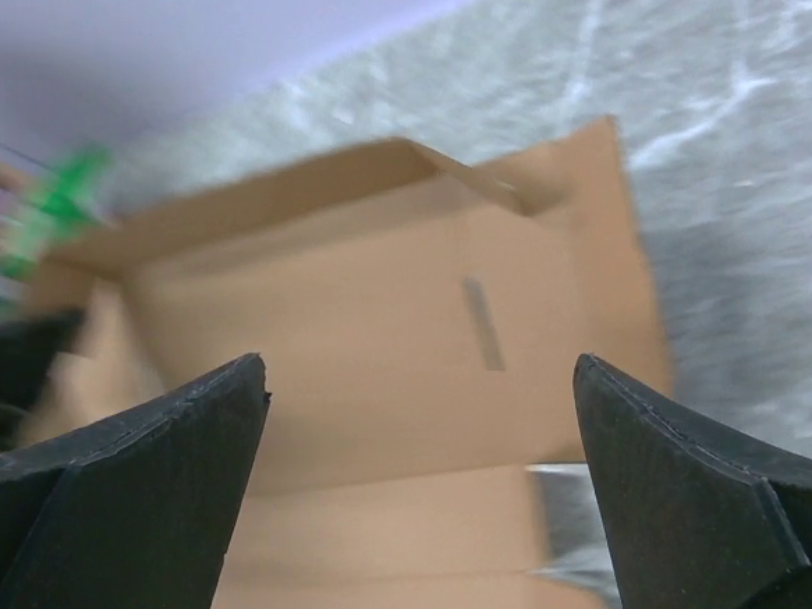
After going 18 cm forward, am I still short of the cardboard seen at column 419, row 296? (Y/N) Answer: N.
